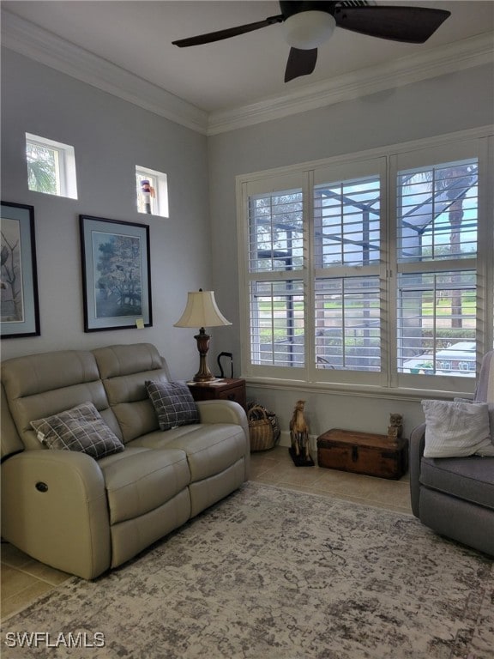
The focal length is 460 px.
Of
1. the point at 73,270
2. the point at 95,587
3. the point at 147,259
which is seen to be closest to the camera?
the point at 95,587

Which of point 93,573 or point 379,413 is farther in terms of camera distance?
point 379,413

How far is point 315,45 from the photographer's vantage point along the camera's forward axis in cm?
238

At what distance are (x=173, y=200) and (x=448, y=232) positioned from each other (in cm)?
233

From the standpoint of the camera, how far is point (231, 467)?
10.3 ft

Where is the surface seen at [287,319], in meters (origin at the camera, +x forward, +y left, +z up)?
(4.16, -0.37, 0.09)

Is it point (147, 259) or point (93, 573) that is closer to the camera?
point (93, 573)

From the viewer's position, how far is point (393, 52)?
3.36m

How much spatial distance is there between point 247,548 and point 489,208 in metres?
2.78

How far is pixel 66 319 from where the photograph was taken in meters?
3.24

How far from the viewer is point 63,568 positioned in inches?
91.2

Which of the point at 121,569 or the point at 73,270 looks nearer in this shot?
the point at 121,569

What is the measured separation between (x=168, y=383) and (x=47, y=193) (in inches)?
61.7

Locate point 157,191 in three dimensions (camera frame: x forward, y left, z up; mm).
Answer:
(4129, 798, 1226)

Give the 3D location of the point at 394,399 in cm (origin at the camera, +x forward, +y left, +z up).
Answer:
(374, -119, -56)

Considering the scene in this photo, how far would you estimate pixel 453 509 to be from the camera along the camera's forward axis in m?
2.44

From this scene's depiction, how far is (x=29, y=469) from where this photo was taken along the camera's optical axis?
2.39 m

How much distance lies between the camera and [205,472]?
287 cm

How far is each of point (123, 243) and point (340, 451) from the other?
2.37 metres

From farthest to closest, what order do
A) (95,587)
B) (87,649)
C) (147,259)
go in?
1. (147,259)
2. (95,587)
3. (87,649)

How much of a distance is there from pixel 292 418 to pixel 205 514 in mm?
1449

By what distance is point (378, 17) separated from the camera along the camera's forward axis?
2223mm

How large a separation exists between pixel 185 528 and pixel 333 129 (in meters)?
3.27
